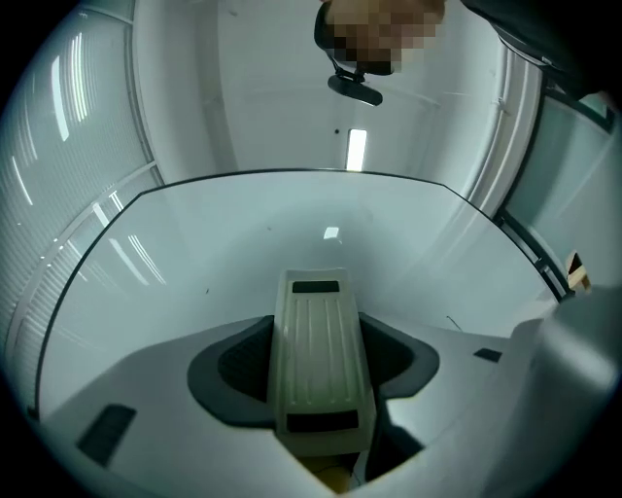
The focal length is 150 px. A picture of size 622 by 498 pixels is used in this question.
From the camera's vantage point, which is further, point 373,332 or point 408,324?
point 408,324

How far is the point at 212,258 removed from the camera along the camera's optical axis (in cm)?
14.5

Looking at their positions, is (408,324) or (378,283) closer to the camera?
(408,324)

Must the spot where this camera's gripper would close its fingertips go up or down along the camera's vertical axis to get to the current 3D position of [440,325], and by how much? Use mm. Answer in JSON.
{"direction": "down", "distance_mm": 25}

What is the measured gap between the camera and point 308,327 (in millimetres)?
80

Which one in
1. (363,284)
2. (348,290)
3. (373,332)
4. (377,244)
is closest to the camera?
(373,332)

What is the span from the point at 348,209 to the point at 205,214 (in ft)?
0.77

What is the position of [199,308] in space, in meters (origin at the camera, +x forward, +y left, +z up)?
(0.105, 0.099, -0.055)

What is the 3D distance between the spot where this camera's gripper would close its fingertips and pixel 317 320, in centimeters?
3.0

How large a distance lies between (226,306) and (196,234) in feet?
0.40

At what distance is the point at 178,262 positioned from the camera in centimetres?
13.5

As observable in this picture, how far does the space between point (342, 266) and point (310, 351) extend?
97 millimetres

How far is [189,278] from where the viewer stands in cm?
12.3

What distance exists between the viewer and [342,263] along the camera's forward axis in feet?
0.52

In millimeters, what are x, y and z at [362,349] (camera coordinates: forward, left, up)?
(71, -28, -59)

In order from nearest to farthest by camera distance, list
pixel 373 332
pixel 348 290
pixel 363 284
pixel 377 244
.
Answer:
pixel 373 332 → pixel 348 290 → pixel 363 284 → pixel 377 244

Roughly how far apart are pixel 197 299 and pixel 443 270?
28.9cm

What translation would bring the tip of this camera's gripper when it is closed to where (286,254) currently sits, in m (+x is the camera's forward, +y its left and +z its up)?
(0.049, 0.036, 0.045)

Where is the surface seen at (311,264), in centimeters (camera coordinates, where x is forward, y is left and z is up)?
(15.3, 0.1, -1.8)

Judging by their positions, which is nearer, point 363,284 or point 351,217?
point 363,284

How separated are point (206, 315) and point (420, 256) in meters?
0.25

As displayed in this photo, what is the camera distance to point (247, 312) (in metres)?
0.11

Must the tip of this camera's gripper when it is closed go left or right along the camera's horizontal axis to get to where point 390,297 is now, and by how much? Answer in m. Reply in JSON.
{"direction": "right", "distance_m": 0.069}

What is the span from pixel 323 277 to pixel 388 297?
7.8 cm

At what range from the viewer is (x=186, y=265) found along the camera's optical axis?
134 mm

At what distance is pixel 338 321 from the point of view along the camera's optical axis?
0.08 metres

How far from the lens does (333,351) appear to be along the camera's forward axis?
2.84 inches
